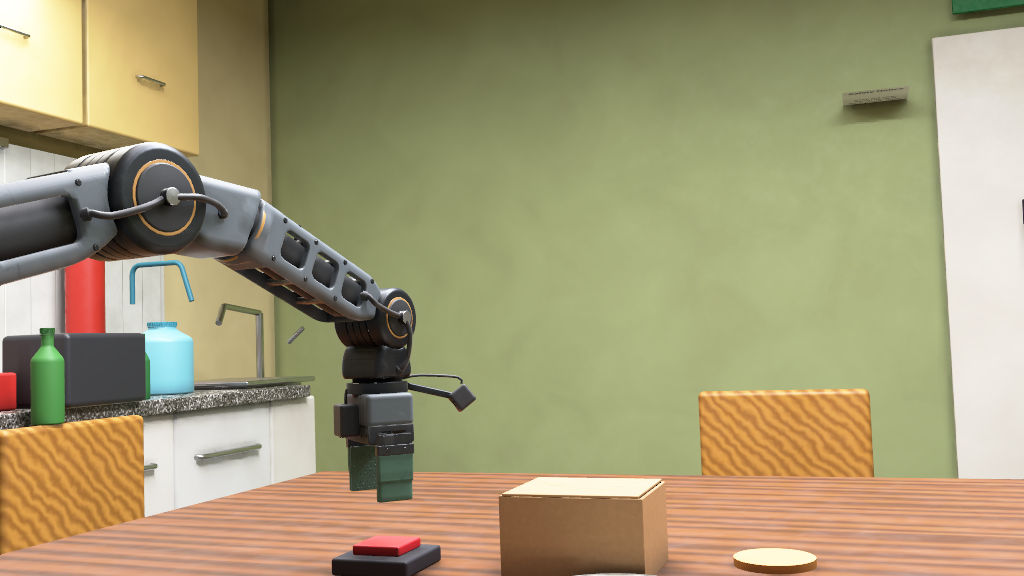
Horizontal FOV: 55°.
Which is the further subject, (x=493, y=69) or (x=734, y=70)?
(x=493, y=69)

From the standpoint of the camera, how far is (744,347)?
3673 mm

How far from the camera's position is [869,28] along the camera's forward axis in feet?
11.72

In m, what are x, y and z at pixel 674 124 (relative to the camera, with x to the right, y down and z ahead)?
(0.631, -0.635, 3.798)

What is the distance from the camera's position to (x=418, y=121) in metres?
4.17

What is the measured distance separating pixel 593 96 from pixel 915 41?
3.932 ft

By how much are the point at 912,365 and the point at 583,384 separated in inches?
47.73

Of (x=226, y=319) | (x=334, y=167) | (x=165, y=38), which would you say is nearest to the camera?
(x=165, y=38)

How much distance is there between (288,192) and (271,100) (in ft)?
1.42

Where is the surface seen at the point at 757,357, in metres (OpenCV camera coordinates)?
(0.917, 0.260, 3.656)

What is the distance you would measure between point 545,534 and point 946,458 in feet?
9.25

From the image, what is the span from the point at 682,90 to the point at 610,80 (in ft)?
0.96

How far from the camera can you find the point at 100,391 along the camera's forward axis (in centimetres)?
241.6

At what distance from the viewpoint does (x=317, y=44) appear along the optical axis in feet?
14.27

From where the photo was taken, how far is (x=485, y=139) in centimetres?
406.0

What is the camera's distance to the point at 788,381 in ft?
11.86

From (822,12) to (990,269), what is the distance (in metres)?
1.11

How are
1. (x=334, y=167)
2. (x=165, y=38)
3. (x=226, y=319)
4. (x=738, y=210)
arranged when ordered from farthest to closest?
(x=334, y=167) → (x=226, y=319) → (x=738, y=210) → (x=165, y=38)

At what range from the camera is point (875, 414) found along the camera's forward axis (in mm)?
3510

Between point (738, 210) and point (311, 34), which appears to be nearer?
point (738, 210)

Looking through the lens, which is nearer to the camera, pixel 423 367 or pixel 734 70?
pixel 734 70

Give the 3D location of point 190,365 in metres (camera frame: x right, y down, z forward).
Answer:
(-0.975, 0.235, 2.965)

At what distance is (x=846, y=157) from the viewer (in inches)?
140.97
